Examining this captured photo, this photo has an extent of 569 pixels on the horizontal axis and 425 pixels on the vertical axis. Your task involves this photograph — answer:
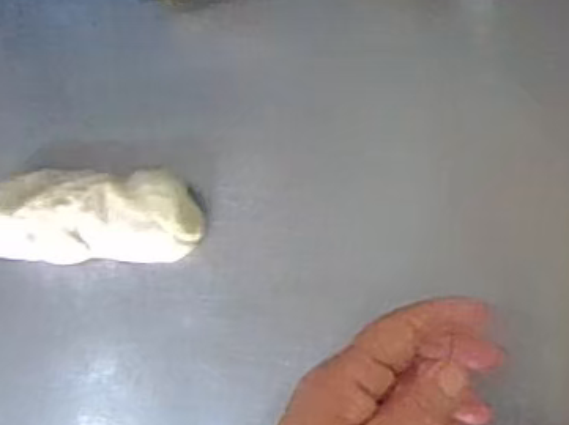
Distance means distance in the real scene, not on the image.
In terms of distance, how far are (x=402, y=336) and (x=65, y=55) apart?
261 mm

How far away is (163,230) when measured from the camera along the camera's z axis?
19.13 inches

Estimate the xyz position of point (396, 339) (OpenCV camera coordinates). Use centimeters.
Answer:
(4.6, 5.2, 38.3)

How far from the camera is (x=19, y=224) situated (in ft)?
1.615

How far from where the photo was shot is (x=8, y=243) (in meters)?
0.498

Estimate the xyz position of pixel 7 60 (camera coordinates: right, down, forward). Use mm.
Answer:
(-152, -83, 539)

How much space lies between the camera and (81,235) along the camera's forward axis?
1.608 feet

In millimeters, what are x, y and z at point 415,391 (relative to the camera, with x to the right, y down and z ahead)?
(52, 71, 368)

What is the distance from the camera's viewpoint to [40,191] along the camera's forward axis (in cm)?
49.4

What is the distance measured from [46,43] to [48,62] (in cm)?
1.0

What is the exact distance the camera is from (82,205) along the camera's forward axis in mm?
489

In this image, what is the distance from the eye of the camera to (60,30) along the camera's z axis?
1.748 feet

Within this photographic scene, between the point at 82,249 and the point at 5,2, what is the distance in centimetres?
14.9

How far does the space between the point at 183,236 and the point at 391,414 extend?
0.176m

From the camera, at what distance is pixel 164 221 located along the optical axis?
0.486m

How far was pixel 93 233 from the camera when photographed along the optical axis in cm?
49.1
